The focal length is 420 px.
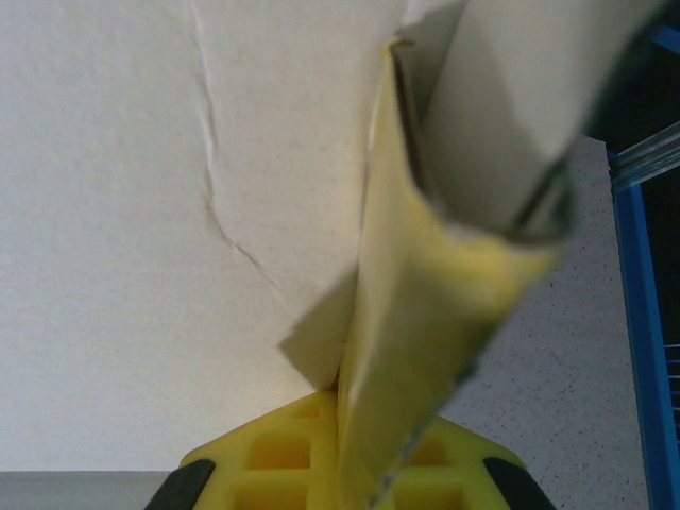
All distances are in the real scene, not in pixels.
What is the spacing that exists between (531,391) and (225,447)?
42.8 centimetres

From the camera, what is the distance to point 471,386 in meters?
0.402

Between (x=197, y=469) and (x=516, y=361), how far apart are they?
42.5 centimetres

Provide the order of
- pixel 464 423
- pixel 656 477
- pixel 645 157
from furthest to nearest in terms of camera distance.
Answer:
pixel 645 157 → pixel 656 477 → pixel 464 423

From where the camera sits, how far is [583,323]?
0.472 m

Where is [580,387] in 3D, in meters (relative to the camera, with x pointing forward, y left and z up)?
(0.445, -0.258, -0.138)

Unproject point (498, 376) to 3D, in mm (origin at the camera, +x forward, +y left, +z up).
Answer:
(415, -157, -118)

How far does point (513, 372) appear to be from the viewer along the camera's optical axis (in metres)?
0.422

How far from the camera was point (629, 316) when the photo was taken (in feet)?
1.660

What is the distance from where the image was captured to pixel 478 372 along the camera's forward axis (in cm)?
40.8

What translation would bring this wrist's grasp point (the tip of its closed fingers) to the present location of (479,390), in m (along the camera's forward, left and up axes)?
(0.310, -0.133, -0.093)

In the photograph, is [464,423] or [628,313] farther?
[628,313]

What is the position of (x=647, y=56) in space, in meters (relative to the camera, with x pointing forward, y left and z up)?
(0.438, -0.326, 0.216)

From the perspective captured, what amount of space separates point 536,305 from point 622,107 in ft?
0.921

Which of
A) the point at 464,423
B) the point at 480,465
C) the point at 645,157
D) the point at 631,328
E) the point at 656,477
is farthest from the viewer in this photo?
the point at 645,157

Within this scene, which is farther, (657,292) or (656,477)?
(657,292)

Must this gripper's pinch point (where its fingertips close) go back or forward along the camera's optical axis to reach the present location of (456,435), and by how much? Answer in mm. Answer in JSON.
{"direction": "back", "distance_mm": 23}

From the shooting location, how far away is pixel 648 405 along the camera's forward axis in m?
0.475

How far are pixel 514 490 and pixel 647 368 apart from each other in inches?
22.19

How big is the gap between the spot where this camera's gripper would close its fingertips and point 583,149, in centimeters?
59.2

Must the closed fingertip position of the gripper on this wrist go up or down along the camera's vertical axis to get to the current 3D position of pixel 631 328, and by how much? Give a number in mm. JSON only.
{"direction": "down", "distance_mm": 50}

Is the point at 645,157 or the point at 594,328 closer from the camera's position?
the point at 594,328

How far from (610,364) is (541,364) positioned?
0.330 ft

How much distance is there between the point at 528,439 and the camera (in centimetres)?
40.7

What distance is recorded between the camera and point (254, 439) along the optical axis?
2.75 inches

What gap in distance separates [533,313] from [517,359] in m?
0.057

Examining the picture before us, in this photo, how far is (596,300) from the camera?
1.599 ft
